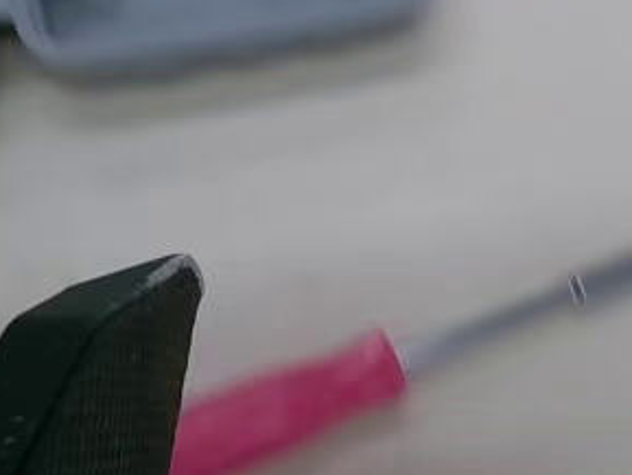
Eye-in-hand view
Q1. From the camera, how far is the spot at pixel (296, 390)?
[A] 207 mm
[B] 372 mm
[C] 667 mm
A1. A

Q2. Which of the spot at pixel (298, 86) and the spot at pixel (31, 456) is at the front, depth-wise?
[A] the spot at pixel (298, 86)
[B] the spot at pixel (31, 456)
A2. B

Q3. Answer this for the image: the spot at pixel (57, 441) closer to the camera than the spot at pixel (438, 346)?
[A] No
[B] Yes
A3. B

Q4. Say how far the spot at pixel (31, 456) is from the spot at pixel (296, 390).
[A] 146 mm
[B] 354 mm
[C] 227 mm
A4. A

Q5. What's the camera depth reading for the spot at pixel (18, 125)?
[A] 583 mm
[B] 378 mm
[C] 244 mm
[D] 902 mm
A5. C

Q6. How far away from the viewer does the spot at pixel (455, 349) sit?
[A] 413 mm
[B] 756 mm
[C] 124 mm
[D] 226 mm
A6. D

